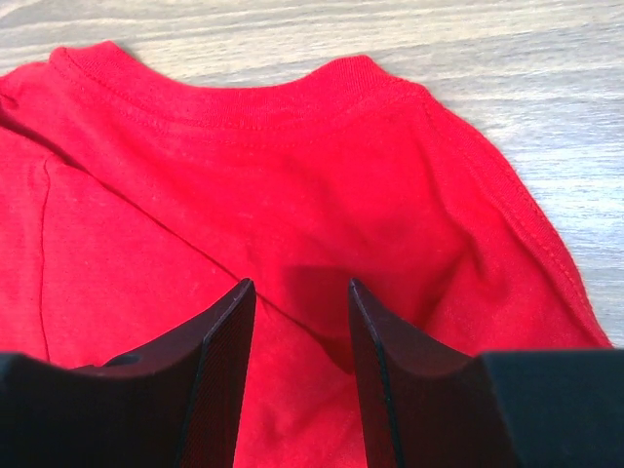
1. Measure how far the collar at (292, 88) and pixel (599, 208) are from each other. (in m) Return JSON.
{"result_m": 0.124}
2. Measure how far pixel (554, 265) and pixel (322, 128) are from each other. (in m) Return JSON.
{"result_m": 0.101}
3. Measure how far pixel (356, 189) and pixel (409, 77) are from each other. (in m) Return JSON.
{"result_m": 0.048}
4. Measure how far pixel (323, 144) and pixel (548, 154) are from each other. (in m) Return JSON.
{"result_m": 0.084}
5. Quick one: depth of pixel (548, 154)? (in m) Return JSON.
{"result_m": 0.135}
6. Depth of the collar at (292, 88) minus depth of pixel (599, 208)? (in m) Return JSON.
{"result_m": 0.030}
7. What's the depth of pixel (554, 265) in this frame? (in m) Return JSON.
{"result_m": 0.132}
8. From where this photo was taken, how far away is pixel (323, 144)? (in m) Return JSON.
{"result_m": 0.160}
